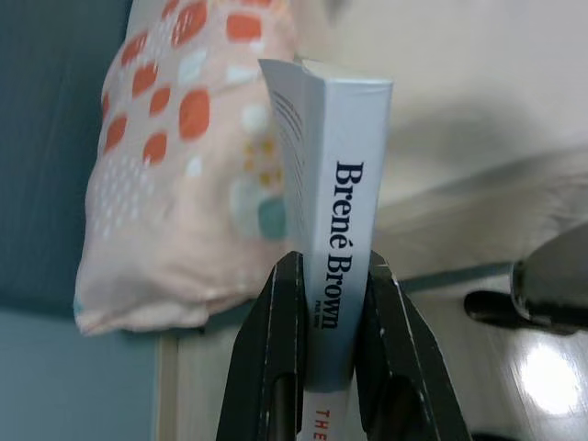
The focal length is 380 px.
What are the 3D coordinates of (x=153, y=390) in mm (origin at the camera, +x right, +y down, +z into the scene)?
(-327, 397, 843)

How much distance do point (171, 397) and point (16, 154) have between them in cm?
62.2

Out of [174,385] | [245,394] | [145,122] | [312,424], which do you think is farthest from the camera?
[174,385]

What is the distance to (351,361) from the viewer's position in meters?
0.08

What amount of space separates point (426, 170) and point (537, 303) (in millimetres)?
191

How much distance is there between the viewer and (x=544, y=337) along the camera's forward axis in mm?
674

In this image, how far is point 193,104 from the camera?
48.8cm

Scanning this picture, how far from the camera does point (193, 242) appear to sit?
423 millimetres

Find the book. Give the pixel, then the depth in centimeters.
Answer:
[335, 230], 7.1 centimeters

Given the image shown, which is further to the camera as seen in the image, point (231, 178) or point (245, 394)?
point (231, 178)

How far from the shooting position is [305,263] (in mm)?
82

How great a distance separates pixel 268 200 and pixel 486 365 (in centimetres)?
55.2

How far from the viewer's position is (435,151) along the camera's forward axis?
1.468 ft

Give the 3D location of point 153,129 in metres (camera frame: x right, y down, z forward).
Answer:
(-0.196, -0.120, 0.509)

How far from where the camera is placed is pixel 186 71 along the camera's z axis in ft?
1.72

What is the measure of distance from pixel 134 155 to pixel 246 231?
217 mm

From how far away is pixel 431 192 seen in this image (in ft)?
1.42

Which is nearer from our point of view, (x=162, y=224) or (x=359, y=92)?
(x=359, y=92)
